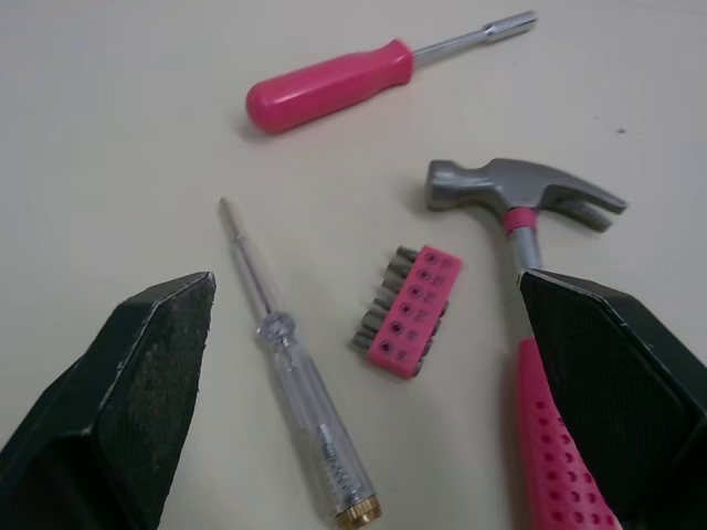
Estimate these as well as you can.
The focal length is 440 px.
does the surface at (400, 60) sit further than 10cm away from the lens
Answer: Yes
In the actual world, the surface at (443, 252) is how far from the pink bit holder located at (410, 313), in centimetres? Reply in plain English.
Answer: distance from the surface at (443, 252) to the pink bit holder located at (410, 313) is roughly 4.1cm
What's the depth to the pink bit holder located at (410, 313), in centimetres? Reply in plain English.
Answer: The distance between the lens and the pink bit holder located at (410, 313) is 15.5cm.
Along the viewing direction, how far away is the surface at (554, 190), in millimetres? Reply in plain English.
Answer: Seen from the camera, the surface at (554, 190) lies at a depth of 181mm.
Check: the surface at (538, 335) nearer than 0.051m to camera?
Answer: No
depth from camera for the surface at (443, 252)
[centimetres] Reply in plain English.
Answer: The range from the camera to the surface at (443, 252) is 18.5cm.
